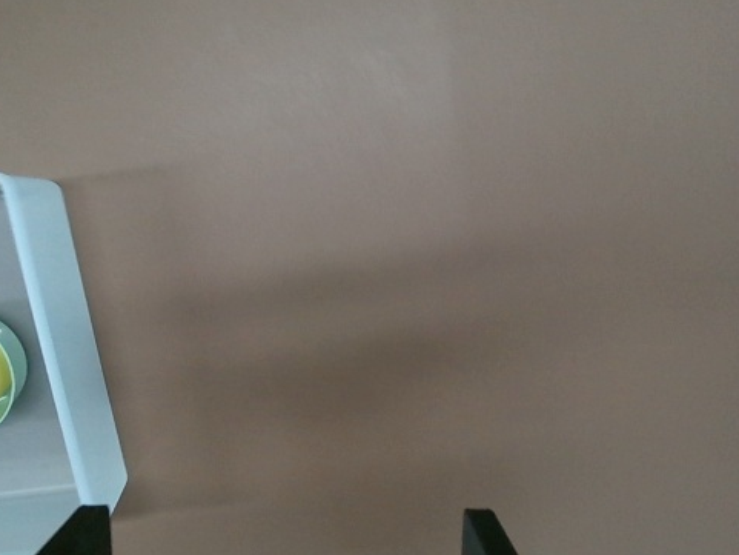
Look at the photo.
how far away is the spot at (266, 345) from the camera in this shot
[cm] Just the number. 54.9
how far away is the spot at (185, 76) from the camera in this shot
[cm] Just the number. 49.8
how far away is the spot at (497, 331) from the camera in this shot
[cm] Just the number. 55.4
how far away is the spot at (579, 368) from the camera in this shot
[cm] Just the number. 56.4
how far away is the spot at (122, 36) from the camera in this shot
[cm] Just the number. 48.9
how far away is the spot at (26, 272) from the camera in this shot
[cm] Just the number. 42.0
